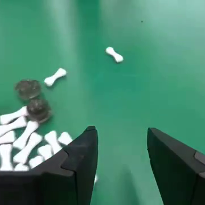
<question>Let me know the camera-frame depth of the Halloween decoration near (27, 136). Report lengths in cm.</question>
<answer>About 14.8 cm.</answer>
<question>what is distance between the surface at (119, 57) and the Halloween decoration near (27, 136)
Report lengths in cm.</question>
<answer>About 13.2 cm.</answer>
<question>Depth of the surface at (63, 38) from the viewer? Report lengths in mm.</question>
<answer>About 242 mm.</answer>
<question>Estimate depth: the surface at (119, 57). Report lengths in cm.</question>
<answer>About 21.7 cm.</answer>
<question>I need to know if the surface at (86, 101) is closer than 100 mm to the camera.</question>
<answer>No.</answer>
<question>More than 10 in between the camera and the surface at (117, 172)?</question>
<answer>No.</answer>
